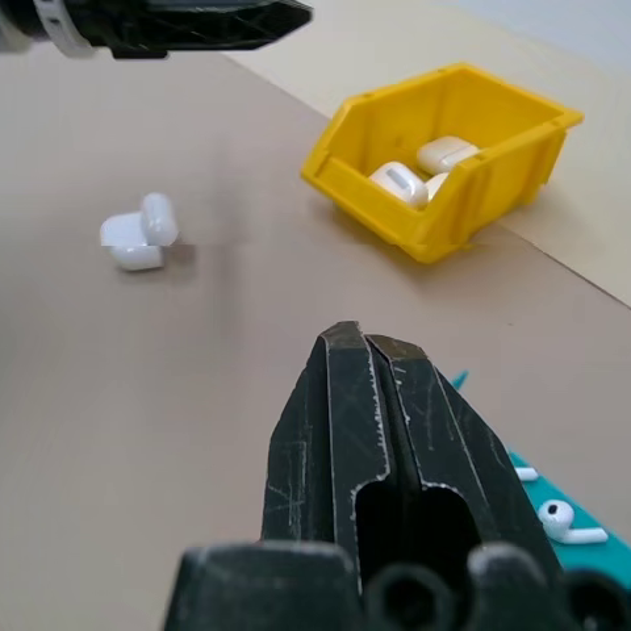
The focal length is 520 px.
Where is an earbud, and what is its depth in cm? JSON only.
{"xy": [556, 513], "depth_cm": 22.7}
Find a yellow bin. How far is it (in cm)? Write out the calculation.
Pixel: (454, 88)
Opposite edges: (355, 97), (525, 203)
Apparent size = √((525 - 355)² + (203 - 97)²) = 200 px
Real size ≈ 15.0 cm
Distance from the camera = focal length · real size / apparent size = 520 · 15.0 / 200 = 39.0 cm
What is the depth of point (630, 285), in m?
0.35
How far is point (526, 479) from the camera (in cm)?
24.0
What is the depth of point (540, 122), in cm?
38.3
